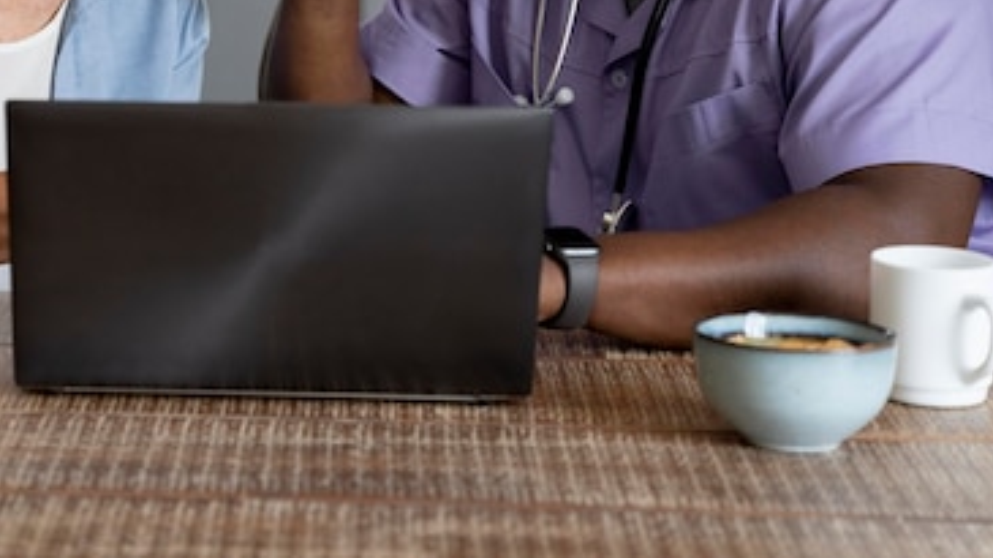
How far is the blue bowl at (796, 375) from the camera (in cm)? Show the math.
Endpoints: (696, 377), (895, 377)
Real size ≈ 12.2 cm
Size in the image = 895 - 696 = 199 px
Focal length ≈ 2340 px
Depth = focal length · real size / size in the image = 2340 · 12.2 / 199 = 143.5 cm
